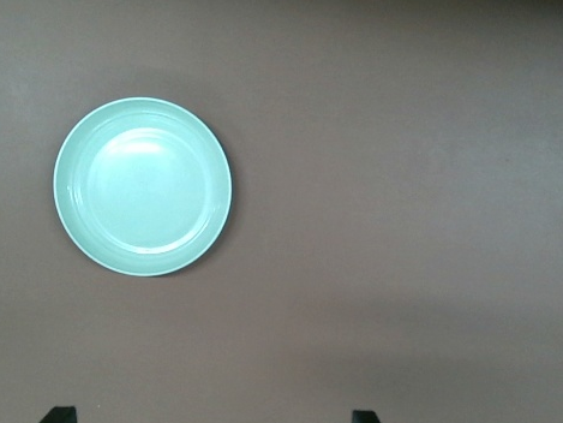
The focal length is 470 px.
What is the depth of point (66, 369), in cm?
57.4
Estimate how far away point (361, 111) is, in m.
0.538
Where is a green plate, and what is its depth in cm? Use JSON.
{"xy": [144, 185], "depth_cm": 53.9}
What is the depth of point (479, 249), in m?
0.563
